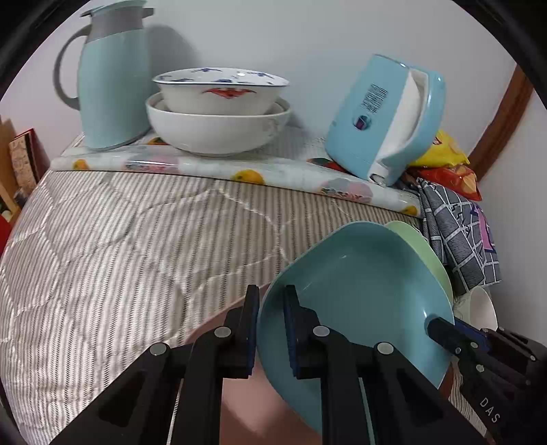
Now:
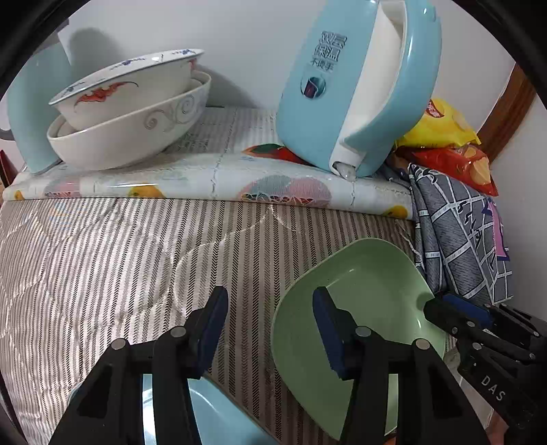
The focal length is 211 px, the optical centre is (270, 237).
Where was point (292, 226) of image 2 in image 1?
[349, 214]
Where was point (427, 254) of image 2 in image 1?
[432, 237]
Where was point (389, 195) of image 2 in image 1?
[406, 198]
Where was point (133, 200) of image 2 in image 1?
[232, 183]
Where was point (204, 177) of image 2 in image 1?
[297, 173]
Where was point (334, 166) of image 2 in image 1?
[371, 177]
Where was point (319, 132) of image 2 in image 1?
[363, 153]
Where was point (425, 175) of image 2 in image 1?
[428, 185]
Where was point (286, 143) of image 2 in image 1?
[335, 158]
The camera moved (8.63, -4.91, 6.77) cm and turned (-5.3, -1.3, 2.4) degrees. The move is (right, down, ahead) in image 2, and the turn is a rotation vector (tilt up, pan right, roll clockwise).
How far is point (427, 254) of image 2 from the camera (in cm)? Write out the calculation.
Match in image 1: (432, 237)
Lens distortion: too large to triangulate
Depth ≈ 16.9 cm
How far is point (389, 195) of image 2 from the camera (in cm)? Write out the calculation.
Match in image 1: (406, 198)
Lens distortion: too large to triangulate
Depth ≈ 18.6 cm
